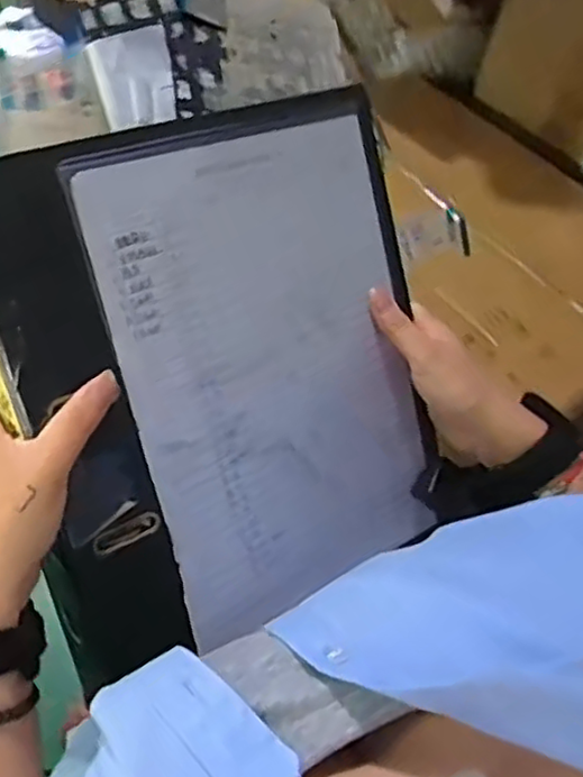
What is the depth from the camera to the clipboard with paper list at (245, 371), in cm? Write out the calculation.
Opposite edges: (202, 118), (334, 579)
Physical span parallel to the image plane ≈ 30.3 cm
Span in the image = √((334 - 202)² + (579 - 118)²) = 480 px
Focal length ≈ 730 px
Distance = focal length × physical span / span in the image = 730 × 30.3 / 480 = 46.1 cm
